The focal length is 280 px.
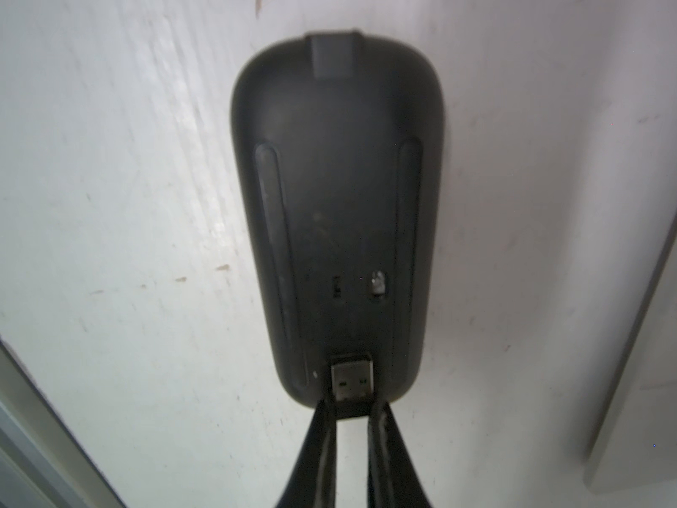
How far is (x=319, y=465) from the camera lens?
6.8cm

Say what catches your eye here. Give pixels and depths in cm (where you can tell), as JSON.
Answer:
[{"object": "wireless mouse receiver", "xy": [352, 382], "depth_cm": 8.6}, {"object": "black mouse", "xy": [334, 197]}]

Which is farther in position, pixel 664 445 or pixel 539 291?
pixel 664 445

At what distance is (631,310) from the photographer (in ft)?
0.395

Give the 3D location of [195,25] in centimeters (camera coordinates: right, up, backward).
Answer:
(-3.6, 5.4, -7.3)

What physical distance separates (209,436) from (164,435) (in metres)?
0.020

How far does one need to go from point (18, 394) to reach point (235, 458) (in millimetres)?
93

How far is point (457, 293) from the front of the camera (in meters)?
0.112

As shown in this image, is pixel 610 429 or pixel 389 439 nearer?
pixel 389 439

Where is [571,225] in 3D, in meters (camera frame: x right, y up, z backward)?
(0.085, 0.010, -0.102)

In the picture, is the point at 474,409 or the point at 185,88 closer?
the point at 185,88

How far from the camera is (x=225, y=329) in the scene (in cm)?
11.3

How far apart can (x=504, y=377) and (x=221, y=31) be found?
0.542 ft

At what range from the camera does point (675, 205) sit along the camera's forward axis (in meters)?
0.100

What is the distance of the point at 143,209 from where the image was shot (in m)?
0.092

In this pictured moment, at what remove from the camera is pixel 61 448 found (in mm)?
134

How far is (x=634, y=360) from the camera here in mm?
129

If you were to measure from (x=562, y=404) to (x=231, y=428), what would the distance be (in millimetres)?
168
